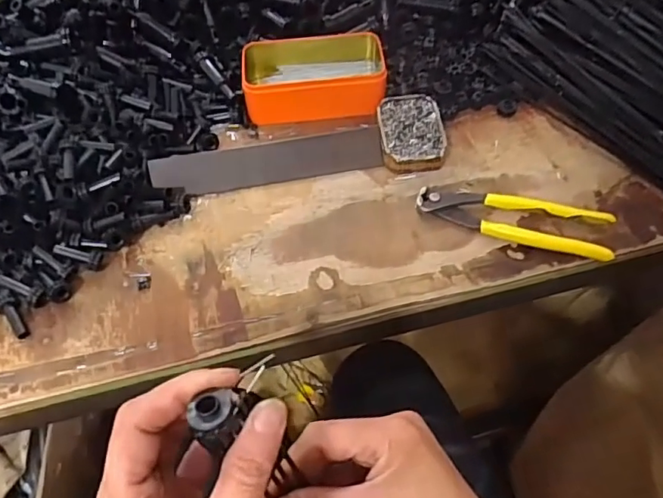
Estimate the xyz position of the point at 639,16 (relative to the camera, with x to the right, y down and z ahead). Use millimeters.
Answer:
(322, -243, 567)

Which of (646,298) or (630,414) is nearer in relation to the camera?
(630,414)

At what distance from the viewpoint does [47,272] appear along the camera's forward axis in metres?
0.457

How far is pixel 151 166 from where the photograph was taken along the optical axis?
50.6 centimetres

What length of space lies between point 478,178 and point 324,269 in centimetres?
17.3

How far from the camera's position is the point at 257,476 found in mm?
220

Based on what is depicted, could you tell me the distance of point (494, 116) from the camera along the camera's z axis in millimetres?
551

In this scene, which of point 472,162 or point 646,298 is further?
point 646,298

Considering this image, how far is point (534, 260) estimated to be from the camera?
1.503ft

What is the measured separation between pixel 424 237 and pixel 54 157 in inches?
13.04

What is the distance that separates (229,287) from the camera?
1.492 ft

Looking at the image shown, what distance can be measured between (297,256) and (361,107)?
17.8 centimetres

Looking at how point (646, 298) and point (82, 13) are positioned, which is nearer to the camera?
point (82, 13)

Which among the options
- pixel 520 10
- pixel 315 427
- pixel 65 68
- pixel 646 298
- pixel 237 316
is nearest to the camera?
pixel 315 427

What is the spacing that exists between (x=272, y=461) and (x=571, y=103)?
0.476m

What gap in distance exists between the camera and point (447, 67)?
1.826 ft

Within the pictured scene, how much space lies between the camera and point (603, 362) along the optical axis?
68.0 centimetres

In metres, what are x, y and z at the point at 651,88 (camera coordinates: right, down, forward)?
(0.300, -0.151, 0.510)

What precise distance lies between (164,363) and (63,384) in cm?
7.8

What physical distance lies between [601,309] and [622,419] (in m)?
0.338

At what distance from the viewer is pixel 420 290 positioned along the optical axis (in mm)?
447

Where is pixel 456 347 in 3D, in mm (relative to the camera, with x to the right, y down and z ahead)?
(221, 173, 961)

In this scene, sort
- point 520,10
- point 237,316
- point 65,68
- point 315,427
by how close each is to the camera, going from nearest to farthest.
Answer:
point 315,427
point 237,316
point 65,68
point 520,10
